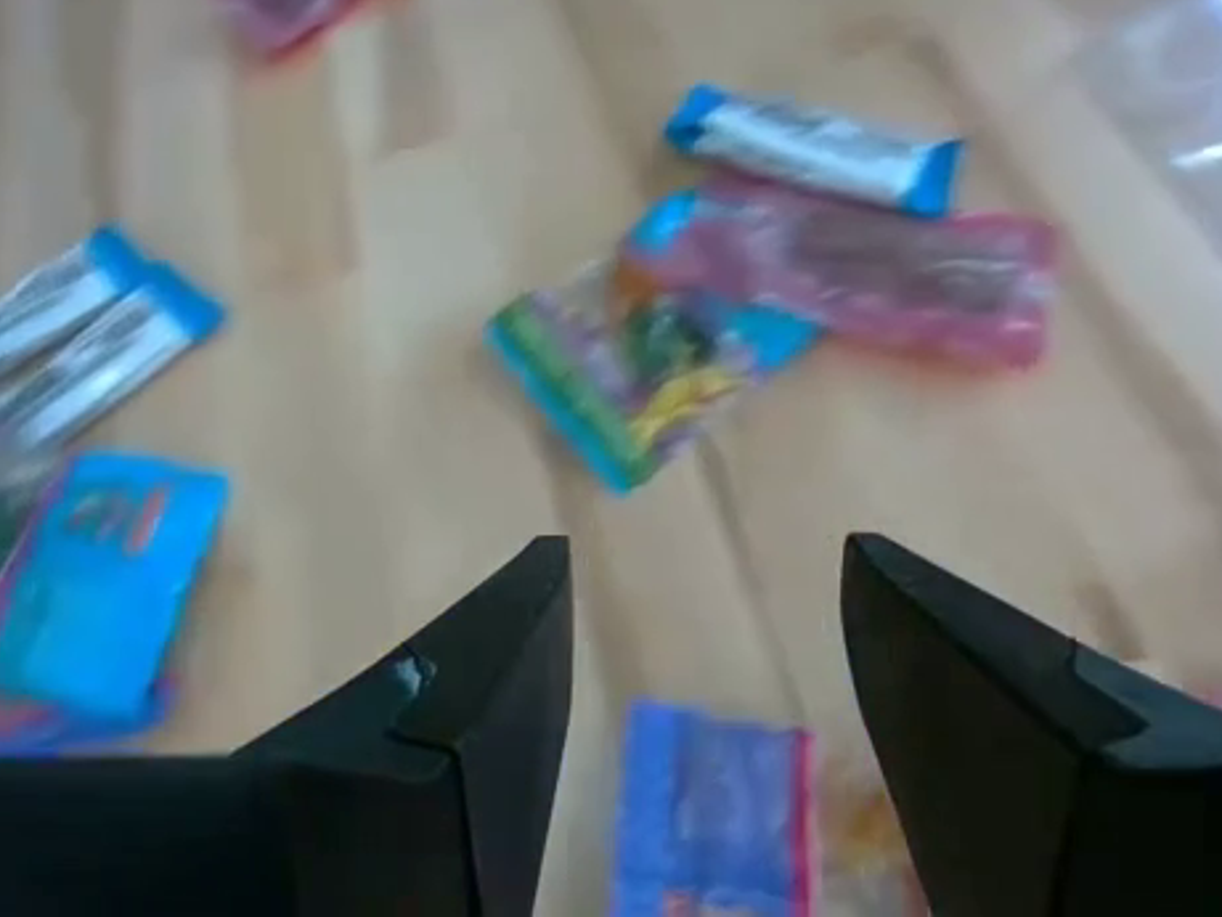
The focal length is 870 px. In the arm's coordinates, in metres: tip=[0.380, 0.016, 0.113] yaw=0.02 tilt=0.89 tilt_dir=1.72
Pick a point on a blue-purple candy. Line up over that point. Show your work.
Blue-purple candy: pixel (706, 812)
Where the gripper would land: (766, 742)
Offset right in the picture ≈ -0.014 m
Offset up in the picture ≈ -0.015 m
Picture right, in the arm's axes = (cos(yaw), sin(yaw)) = (cos(0.02), sin(0.02)) = (1.000, 0.020)
Picture up, in the arm's axes = (-sin(yaw), cos(yaw)) = (-0.020, 1.000)
Move = offset right * picture right + offset up * picture up = -0.014 * (1.000, 0.020) + (-0.015) * (-0.020, 1.000) = (-0.014, -0.015) m
Goal = tip + move = (0.380, 0.016) + (-0.014, -0.015) = (0.366, 0.001) m
Distance to move = sqrt((-0.014)^2 + (-0.015)^2) = 0.021 m
Lined up before the move (within 0.02 m)? 0.021 >= 0.02, so no
